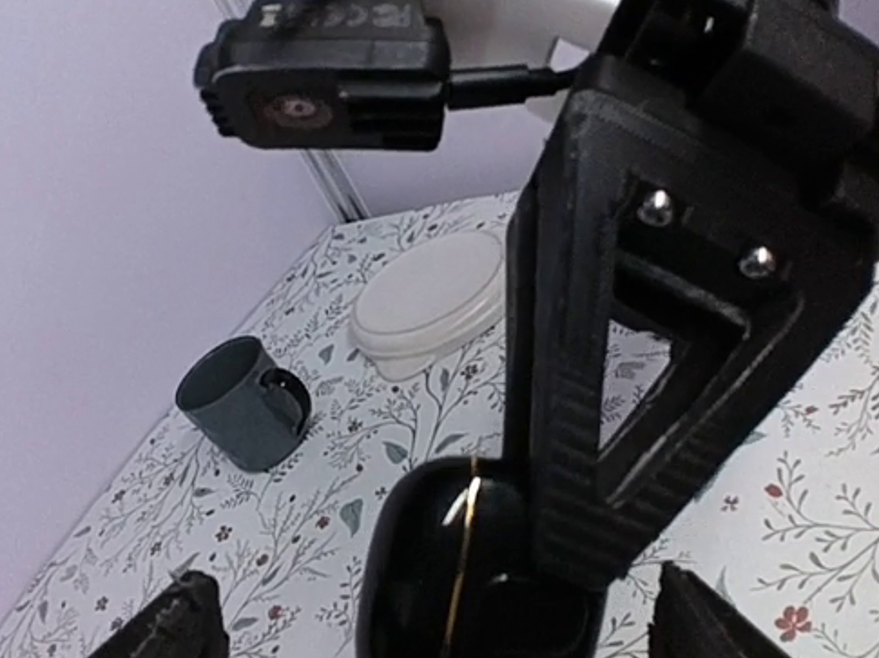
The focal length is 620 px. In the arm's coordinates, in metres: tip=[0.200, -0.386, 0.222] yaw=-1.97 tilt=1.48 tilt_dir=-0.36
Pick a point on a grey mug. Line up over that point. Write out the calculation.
Grey mug: at (249, 403)
Going straight down, the gripper lands at: (437, 607)
Offset right in the image: about -0.221 m
Offset up in the image: about 0.300 m
Image right, in the arm's axes = (cos(yaw), sin(yaw)) = (cos(-1.97), sin(-1.97)) = (-0.389, -0.921)
Image up, in the arm's axes = (-sin(yaw), cos(yaw)) = (0.921, -0.389)
Move = offset right * image right + offset up * image up = -0.221 * (-0.389, -0.921) + 0.300 * (0.921, -0.389) = (0.362, 0.087) m
Goal = tip + move = (0.200, -0.386) + (0.362, 0.087) = (0.562, -0.299) m
Distance to move = sqrt(0.362^2 + 0.087^2) = 0.372 m
Already lined up (within 0.02 m)? 0.372 >= 0.02, so no
